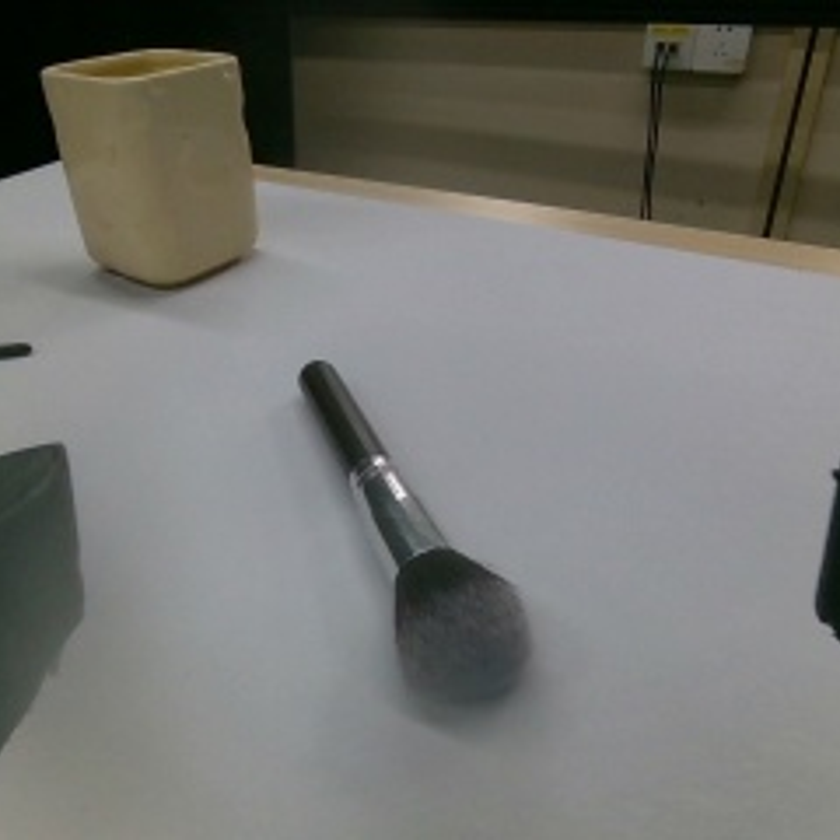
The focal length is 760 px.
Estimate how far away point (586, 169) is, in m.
1.484
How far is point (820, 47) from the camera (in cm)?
122.4
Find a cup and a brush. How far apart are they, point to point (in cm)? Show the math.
Cup: at (148, 103), depth ≈ 36.4 cm
Brush: at (463, 638), depth ≈ 17.9 cm
Offset across the image ≈ 24.1 cm
Depth offset = 36.4 - 17.9 = 18.5 cm
Distance = √(offset across the image² + depth offset²) = √(24.1² + 18.5²) = 30.4 cm
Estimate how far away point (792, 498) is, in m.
0.247
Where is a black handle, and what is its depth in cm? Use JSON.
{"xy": [348, 432], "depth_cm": 26.8}
